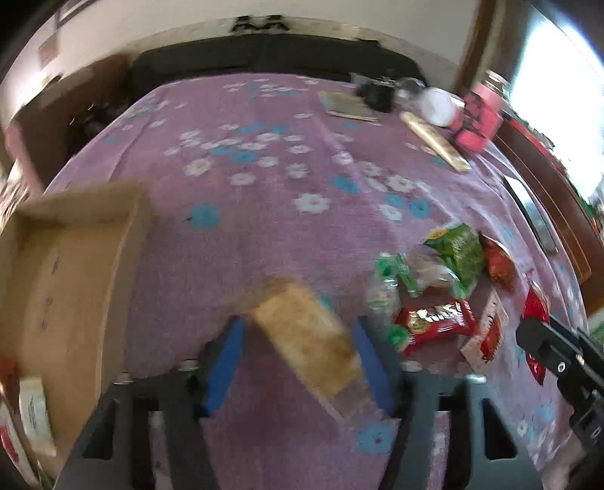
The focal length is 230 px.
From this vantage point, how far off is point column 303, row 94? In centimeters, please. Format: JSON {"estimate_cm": 33.7}
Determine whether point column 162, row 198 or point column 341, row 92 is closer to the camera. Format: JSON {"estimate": "point column 162, row 198"}
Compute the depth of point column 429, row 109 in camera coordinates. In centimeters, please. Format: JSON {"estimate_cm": 33.4}
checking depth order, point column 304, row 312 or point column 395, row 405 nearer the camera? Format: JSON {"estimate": "point column 395, row 405"}
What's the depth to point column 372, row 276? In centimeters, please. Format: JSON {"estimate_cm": 15.3}
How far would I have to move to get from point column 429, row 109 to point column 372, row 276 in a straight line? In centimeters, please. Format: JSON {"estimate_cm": 41.7}
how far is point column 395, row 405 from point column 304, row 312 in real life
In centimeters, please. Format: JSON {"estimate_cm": 7.2}
